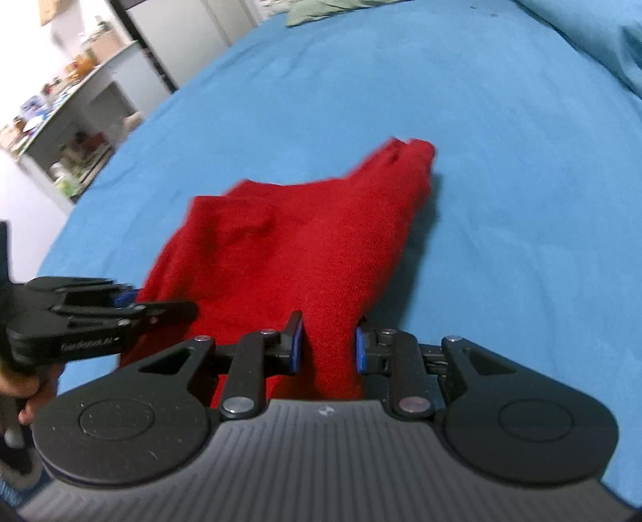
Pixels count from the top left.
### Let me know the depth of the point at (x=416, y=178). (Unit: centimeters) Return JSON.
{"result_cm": 19.3}

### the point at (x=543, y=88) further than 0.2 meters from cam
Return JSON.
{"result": true}

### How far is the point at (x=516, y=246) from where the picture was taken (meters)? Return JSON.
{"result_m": 0.206}

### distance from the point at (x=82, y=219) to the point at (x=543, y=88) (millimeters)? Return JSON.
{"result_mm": 965}

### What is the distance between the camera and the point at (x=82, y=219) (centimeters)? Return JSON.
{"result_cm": 55.4}

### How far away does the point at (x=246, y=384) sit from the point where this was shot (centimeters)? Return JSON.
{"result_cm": 6.7}

